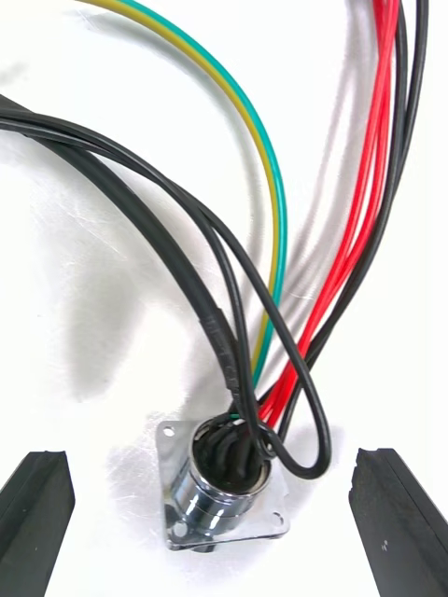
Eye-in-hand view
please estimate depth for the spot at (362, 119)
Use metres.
~0.093 metres.
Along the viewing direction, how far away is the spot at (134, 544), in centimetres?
~14.3 centimetres.
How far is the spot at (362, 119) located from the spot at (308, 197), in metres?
~0.023 metres.
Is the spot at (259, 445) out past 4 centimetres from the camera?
Yes.
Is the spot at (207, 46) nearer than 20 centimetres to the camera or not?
Yes.
